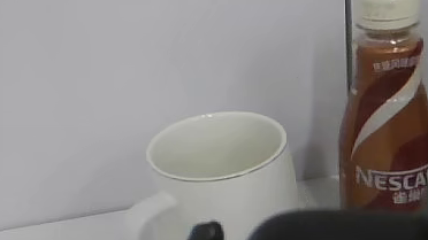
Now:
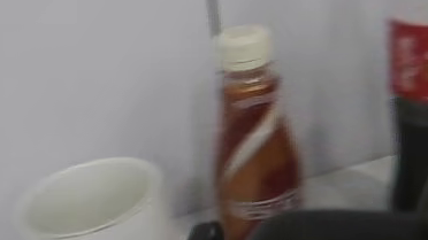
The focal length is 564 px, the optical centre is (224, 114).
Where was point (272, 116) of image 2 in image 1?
[412, 82]
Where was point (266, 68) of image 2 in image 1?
[411, 29]
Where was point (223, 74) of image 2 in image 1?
[363, 32]
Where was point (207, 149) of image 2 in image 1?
[329, 115]
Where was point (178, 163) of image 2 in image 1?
[298, 126]
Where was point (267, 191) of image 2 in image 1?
[401, 161]
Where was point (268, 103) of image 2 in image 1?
[410, 68]
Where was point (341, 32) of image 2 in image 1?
out of view
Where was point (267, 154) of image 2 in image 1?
[403, 121]
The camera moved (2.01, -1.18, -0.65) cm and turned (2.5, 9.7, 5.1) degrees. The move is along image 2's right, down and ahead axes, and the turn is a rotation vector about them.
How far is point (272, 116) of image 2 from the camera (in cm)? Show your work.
In image 1: (412, 82)
Lens distortion: small
Without the rotation = (412, 82) rotated by (-2.5, -9.7, -5.1) degrees = (308, 96)
Disparity in x = 308 − 272 = 36 px
Pixels from centre = 308 − 224 = 84 px
Depth = (focal length × move right − pixels from centre × move ahead) / disparity = (564 × 2.01 − 84 × (-0.65)) / 36 = (1133.64 − (-54.6)) / 36 = 1188.24 / 36 = 33.0 cm
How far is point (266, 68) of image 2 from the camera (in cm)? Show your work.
In image 1: (411, 29)
Lens distortion: small
Without the rotation = (411, 29) rotated by (-2.5, -9.7, -5.1) degrees = (302, 45)
Disparity in x = 302 − 266 = 36 px
Pixels from centre = 302 − 224 = 78 px
Depth = (focal length × move right − pixels from centre × move ahead) / disparity = (564 × 2.01 − 78 × (-0.65)) / 36 = (1133.64 − (-50.7)) / 36 = 1184.34 / 36 = 32.9 cm
